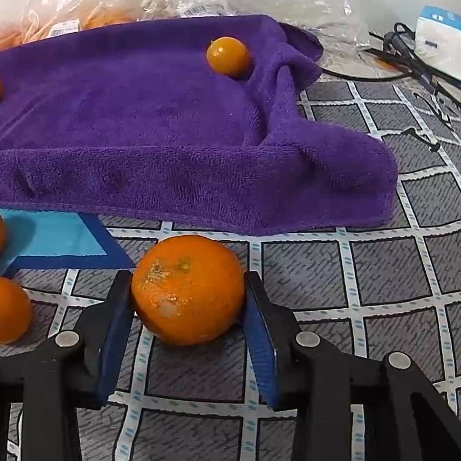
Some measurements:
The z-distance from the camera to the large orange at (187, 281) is 4 inches.
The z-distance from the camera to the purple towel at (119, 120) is 8 inches.
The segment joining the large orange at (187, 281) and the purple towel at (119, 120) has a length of 6 inches.
